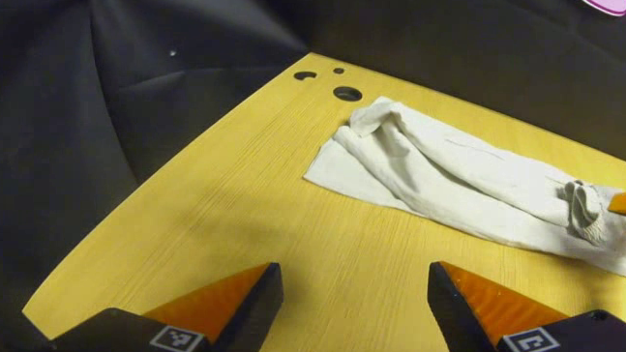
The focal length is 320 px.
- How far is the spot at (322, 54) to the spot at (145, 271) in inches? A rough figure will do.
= 23
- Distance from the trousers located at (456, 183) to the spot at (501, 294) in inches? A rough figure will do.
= 12
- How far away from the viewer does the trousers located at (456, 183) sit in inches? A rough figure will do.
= 16
